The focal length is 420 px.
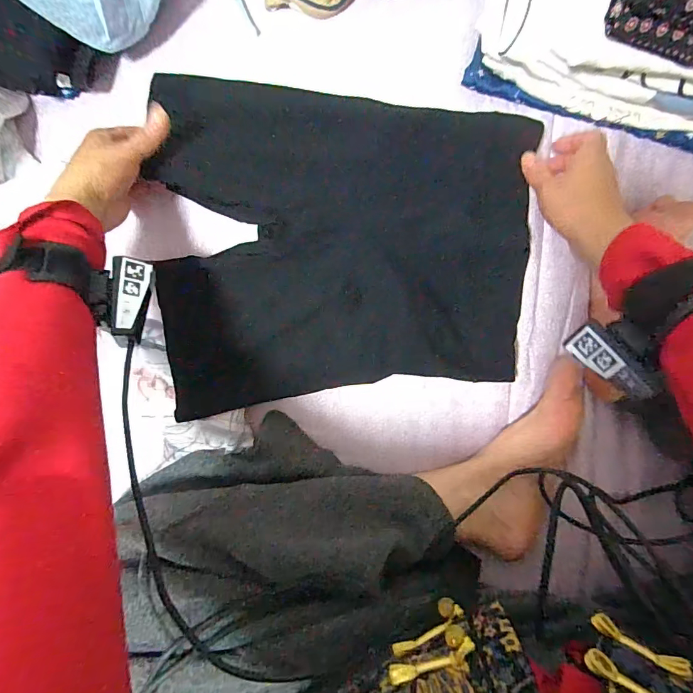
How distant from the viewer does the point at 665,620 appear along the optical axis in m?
0.311

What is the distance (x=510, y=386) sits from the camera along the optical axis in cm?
44.5

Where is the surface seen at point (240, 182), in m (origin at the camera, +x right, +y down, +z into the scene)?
(-0.106, -0.164, 0.423)

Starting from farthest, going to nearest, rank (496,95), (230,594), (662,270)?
(496,95) > (230,594) > (662,270)

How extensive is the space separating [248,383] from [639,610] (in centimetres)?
38.1

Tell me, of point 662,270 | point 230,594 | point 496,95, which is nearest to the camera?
point 662,270

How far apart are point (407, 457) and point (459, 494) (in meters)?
0.064

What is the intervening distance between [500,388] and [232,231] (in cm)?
32.1

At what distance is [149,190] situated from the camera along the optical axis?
1.431ft

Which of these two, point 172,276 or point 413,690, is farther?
point 172,276

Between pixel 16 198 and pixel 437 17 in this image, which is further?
pixel 16 198

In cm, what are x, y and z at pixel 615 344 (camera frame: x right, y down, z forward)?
(19.3, -0.1, 30.3)

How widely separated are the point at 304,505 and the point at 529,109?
17.00 inches

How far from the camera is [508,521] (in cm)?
43.1

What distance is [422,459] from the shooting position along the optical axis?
45.5 cm

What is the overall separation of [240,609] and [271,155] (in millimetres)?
400

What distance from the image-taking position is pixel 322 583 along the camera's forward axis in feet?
1.157

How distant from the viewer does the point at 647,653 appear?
0.212 meters

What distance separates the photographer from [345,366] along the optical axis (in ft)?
1.431

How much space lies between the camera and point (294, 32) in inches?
16.10

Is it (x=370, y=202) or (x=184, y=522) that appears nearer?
(x=184, y=522)

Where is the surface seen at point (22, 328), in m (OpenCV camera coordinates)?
(-0.203, -0.011, 0.266)

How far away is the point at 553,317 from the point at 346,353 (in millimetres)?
214
